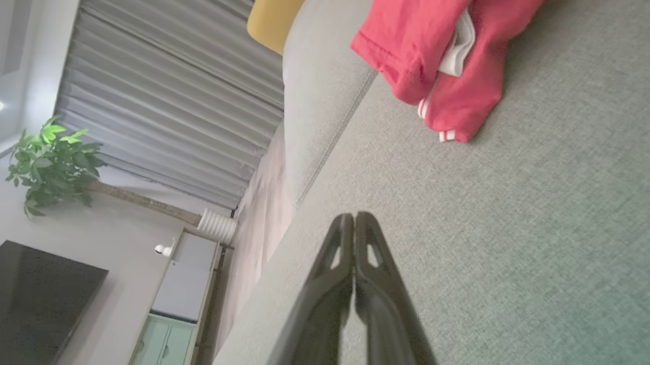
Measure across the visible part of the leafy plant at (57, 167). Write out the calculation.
Physical size ≈ 68.9 cm
Opposite edges: (23, 186), (100, 145)
Size in the image = √((100 − 23)² + (186 − 145)²) = 87 px
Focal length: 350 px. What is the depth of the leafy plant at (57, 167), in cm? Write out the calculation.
Distance from the camera = focal length × physical size ÷ size in the image = 350 × 68.9 ÷ 87 = 277.2 cm
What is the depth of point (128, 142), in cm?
371.9
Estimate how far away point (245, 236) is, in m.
2.95
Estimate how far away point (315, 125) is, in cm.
67.7
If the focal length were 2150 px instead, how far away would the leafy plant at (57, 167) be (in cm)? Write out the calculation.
Distance from the camera = focal length × physical size ÷ size in the image = 2150 × 68.9 ÷ 87 = 1702.7 cm
